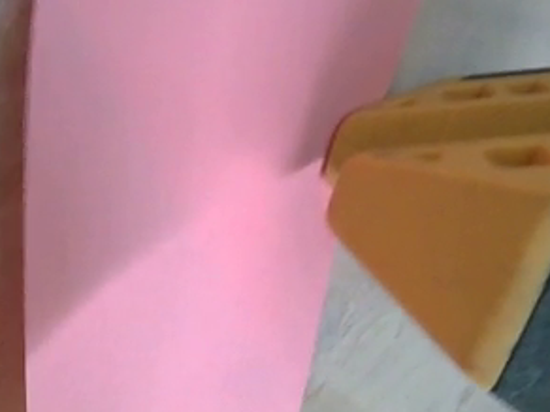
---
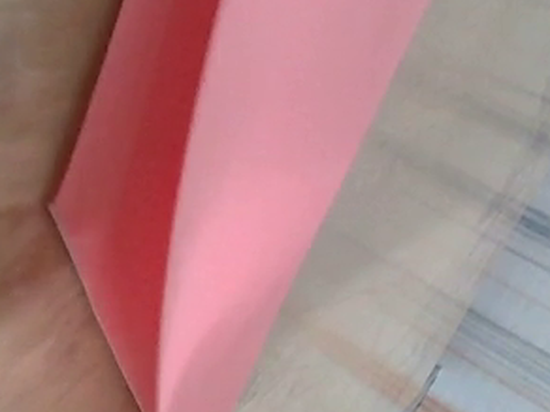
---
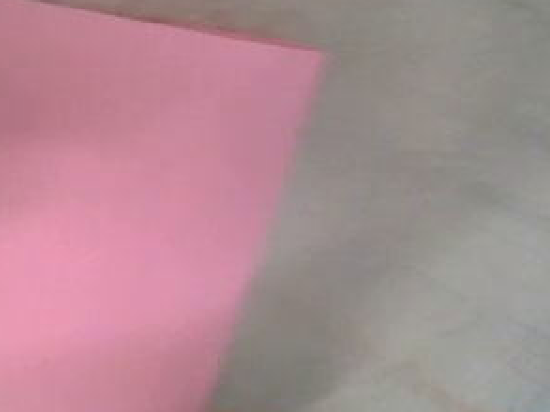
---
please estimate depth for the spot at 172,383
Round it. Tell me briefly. The spot at 172,383 sits about 7in away.
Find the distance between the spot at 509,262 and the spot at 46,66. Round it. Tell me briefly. I'd say 11in.
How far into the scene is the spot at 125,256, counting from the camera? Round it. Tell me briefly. It's about 5in away.
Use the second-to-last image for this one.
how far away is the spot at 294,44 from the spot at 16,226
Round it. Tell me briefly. I'd say 2in.
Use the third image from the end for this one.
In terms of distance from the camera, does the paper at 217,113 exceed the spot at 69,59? yes
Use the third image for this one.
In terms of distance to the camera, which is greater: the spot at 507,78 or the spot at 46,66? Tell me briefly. The spot at 507,78 is further.
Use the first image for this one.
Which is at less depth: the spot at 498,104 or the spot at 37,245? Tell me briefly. The spot at 37,245 is the nearer one.
